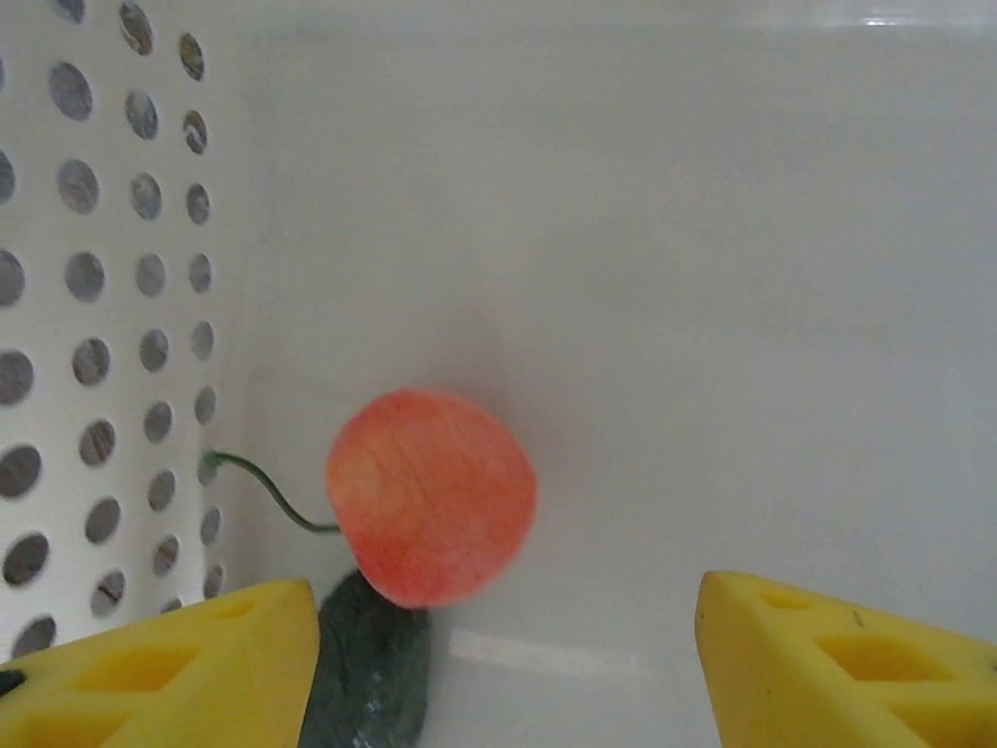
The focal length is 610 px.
Getting the TCP in line with the red-orange round fruit takes 0.014 m to the left and 0.003 m up.
The gap from the gripper tips to the white basket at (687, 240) is around 0.089 m.
Moving straight along its axis, the tool tip reaches the level of the red-orange round fruit after 0.028 m.
